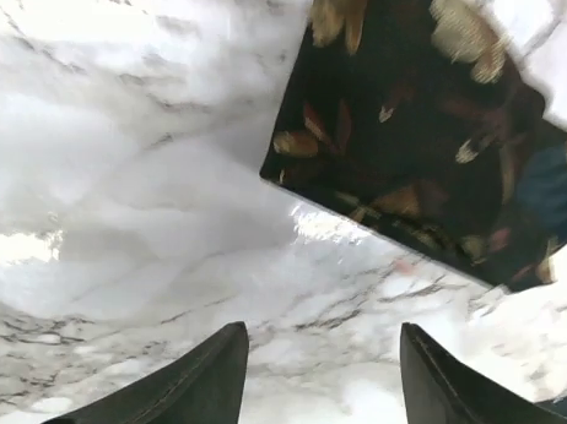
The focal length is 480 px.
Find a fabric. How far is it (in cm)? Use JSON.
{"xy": [412, 131], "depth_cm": 13.6}
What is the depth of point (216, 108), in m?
0.17
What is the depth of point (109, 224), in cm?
17.0
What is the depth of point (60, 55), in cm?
14.9
